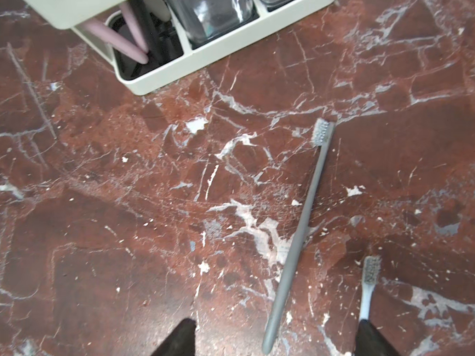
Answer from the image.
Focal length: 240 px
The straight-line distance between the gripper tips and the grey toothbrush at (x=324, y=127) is 16.0 cm.
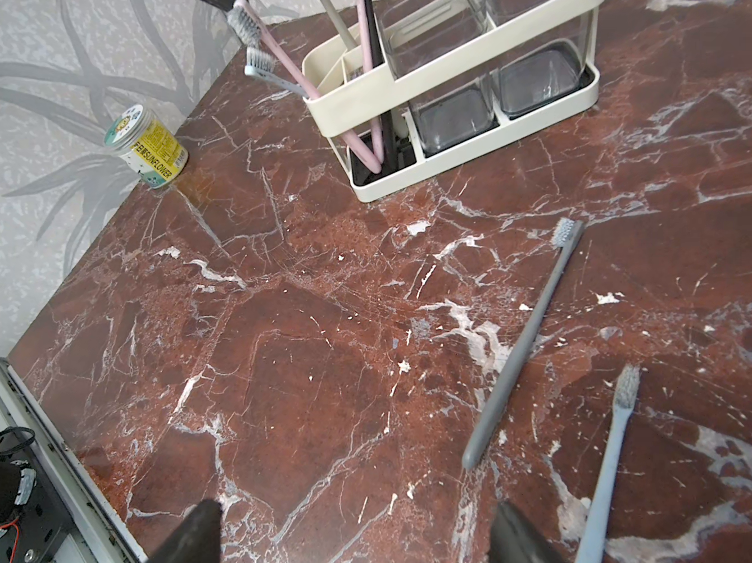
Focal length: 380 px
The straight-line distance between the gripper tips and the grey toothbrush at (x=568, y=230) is 26.0 cm.
